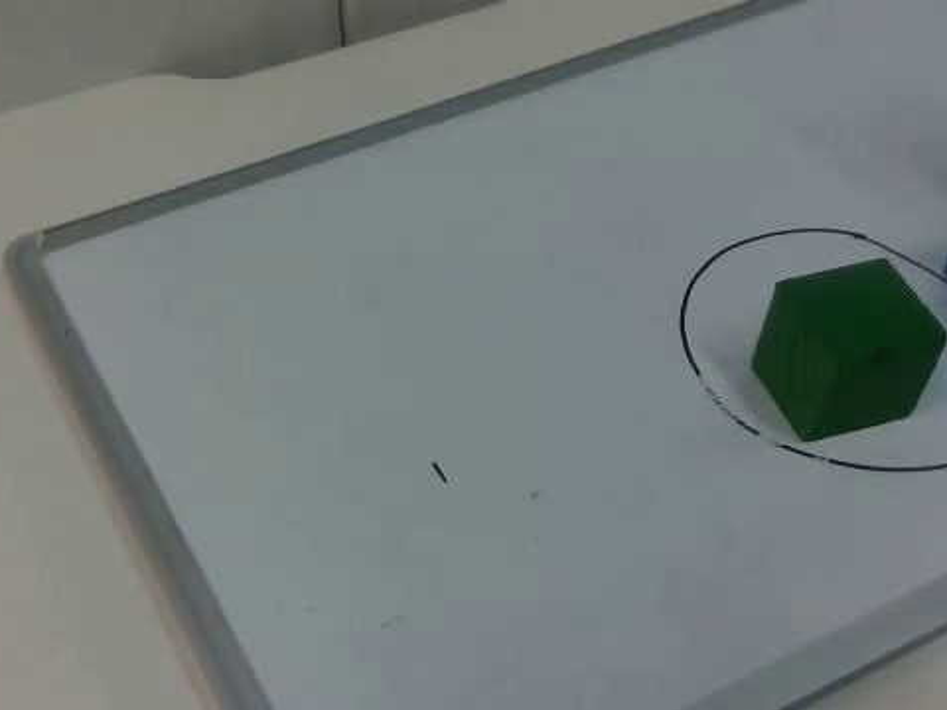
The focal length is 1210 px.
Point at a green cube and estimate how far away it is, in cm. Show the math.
Pixel: (847, 354)
Edges: (830, 270), (867, 426)
Size in pixels = √((867 - 830)² + (426 - 270)²) = 160 px
Real size ≈ 6.7 cm
Distance from the camera = focal length × real size / size in pixels = 1210 × 6.7 / 160 = 50.7 cm
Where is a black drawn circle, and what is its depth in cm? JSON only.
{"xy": [683, 326], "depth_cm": 56.1}
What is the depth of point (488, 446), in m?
0.517
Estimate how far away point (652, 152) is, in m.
0.651
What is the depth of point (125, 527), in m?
0.496
